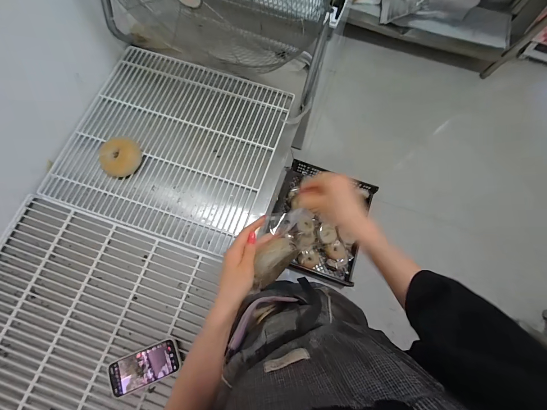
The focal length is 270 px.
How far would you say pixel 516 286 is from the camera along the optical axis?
5.267ft

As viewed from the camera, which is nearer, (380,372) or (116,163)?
(380,372)

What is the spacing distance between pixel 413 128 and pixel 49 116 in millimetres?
2334

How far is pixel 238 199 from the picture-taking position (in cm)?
72.7

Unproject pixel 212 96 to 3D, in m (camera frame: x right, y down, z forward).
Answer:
(-0.183, -0.325, 0.801)

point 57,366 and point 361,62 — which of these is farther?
point 361,62

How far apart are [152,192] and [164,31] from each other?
445 millimetres

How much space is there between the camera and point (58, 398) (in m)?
0.569

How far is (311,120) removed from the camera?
5.521 ft

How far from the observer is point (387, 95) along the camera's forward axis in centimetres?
202.5

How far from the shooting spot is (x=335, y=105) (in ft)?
6.038

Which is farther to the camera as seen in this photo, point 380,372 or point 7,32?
point 7,32

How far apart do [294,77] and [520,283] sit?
5.923 ft

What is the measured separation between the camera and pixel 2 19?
0.540m

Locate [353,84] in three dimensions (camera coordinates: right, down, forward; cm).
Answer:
(56.3, -84.7, 186.9)

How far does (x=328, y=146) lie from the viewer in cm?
189.4

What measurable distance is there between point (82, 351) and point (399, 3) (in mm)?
2135

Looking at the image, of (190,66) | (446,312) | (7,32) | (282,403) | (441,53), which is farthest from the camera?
(441,53)

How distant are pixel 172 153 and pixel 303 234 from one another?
801 mm

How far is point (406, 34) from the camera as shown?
1.766 metres

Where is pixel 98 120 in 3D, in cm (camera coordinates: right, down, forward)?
(-50.1, -24.2, 76.6)

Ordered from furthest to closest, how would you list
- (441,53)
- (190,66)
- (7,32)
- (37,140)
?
1. (441,53)
2. (190,66)
3. (37,140)
4. (7,32)

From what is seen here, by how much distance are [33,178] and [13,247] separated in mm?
180
